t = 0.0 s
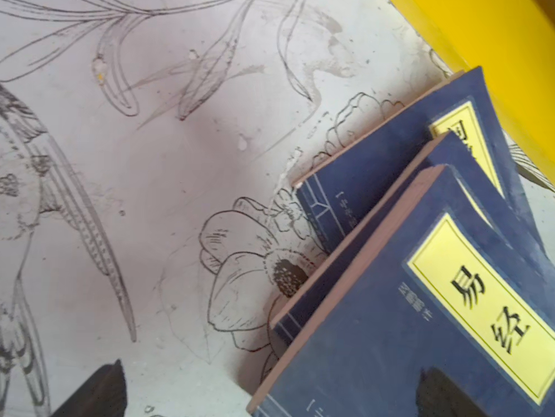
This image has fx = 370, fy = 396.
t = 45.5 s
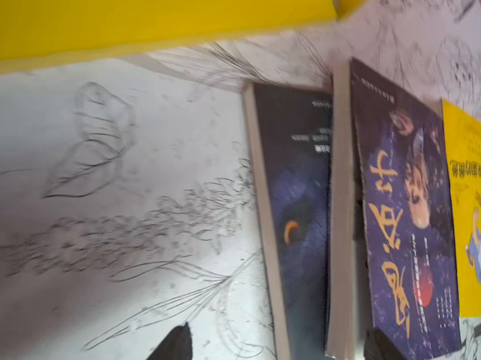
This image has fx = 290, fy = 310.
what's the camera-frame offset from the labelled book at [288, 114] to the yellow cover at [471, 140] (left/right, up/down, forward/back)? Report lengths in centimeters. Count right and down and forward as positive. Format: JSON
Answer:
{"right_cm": 22.3, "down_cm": 0.3, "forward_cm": 12.3}
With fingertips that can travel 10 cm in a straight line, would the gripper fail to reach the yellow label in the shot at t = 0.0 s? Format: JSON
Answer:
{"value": true}
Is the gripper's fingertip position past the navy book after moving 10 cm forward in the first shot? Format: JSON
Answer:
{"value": true}
